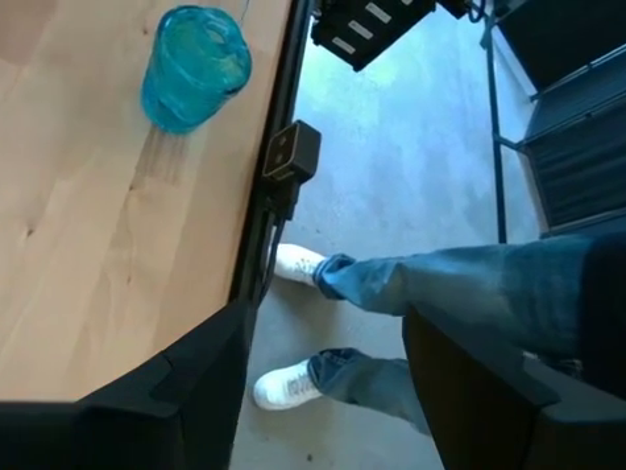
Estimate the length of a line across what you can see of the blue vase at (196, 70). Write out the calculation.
Real size ≈ 6.8 cm
Endpoints: (150, 59), (246, 84)
Size in pixels = √((246 - 150)² + (84 - 59)²) = 99 px
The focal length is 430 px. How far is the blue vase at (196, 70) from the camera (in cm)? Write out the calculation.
Distance = focal length × real size / size in pixels = 430 × 6.8 / 99 = 29.5 cm
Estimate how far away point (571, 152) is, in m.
2.27
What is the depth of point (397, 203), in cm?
171.8
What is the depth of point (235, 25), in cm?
29.7
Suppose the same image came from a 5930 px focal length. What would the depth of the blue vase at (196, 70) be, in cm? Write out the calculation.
Distance = focal length × real size / size in pixels = 5930 × 6.8 / 99 = 407.3 cm
